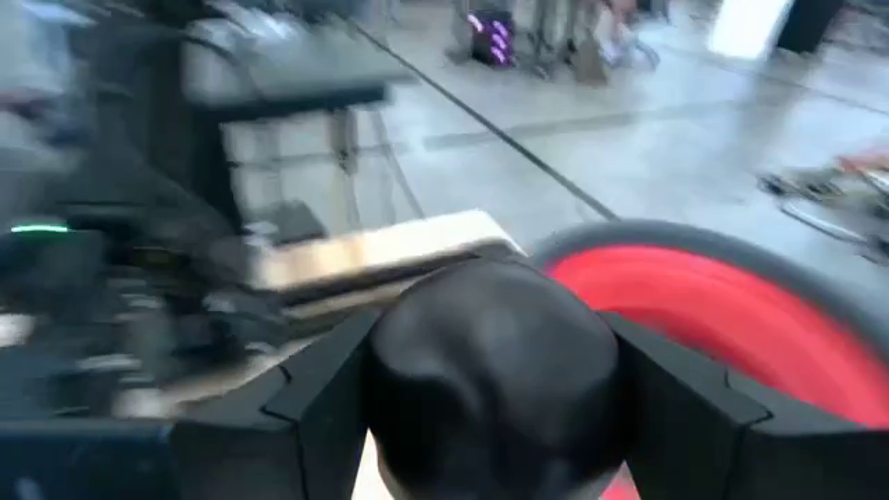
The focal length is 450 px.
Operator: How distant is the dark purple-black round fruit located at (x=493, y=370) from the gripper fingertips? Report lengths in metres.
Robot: 0.029 m.
